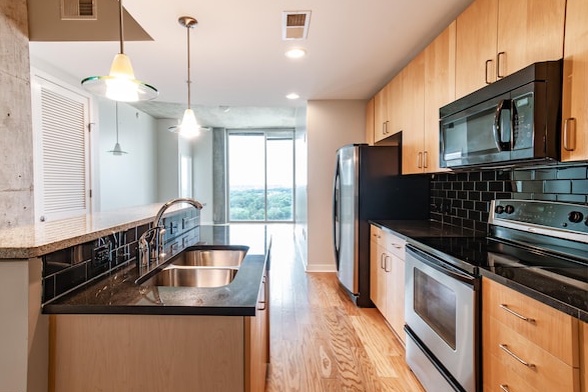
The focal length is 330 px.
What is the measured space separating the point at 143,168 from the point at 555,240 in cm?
646

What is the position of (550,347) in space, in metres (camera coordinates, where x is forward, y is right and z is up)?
(1.09, 0.83, -0.49)

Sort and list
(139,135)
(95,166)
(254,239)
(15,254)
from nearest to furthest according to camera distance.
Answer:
(15,254)
(254,239)
(95,166)
(139,135)

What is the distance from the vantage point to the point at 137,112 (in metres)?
6.25

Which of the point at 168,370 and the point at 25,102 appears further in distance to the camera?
the point at 25,102

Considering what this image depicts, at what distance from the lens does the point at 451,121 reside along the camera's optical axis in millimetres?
2100

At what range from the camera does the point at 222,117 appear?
289 inches

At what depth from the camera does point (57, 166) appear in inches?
141

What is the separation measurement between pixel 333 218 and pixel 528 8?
2674 millimetres

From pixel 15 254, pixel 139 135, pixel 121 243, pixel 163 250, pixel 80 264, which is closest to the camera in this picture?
pixel 15 254

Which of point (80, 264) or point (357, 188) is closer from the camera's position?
point (80, 264)

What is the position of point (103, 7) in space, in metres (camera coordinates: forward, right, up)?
(2.43, -1.40, 1.39)

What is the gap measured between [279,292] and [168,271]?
2.32m

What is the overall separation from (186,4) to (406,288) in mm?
2380

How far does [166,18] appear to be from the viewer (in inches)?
90.9

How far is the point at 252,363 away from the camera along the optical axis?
1.09m

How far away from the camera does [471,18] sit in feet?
6.49

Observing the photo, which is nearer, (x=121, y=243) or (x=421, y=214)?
(x=121, y=243)

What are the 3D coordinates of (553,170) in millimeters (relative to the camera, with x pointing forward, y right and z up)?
(1726, 1323, 129)

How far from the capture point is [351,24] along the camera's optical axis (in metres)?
2.41

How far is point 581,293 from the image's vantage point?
106 cm

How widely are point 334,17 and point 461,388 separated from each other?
2.33m

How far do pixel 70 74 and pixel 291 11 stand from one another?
2.78 metres
